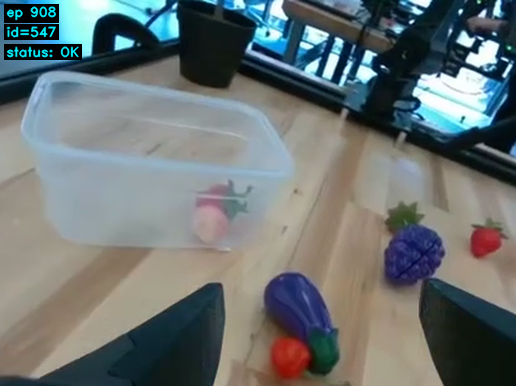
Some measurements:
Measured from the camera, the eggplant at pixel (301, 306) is 27.1cm away.
